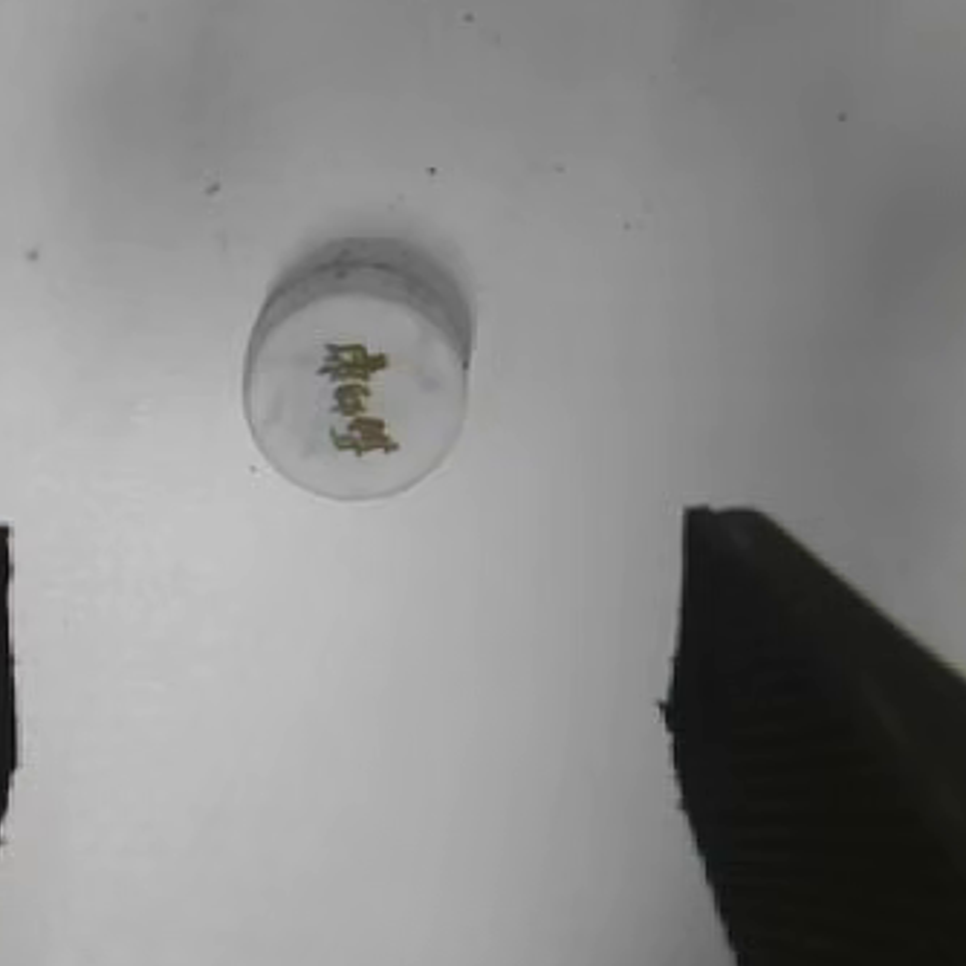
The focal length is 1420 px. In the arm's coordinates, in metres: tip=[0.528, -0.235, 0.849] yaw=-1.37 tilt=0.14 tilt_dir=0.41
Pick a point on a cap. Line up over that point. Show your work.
Cap: at (357, 374)
Spot straight below the gripper: (359, 388)
Offset right in the picture ≈ 0.000 m
Offset up in the picture ≈ 0.001 m
Picture right, in the arm's axes = (cos(yaw), sin(yaw)) = (cos(-1.37), sin(-1.37)) = (0.199, -0.980)
Picture up, in the arm's axes = (-sin(yaw), cos(yaw)) = (0.980, 0.199)
Move = offset right · picture right + offset up · picture up = 0.000 · (0.199, -0.980) + 0.001 · (0.980, 0.199) = (0.001, 0.000) m
Target = tip + move = (0.528, -0.235) + (0.001, 0.000) = (0.529, -0.235) m
Length of the move = √(0.001² + 0.000²) = 0.001 m
Lined up before the move (within 0.02 m)? 0.001 < 0.02, so yes
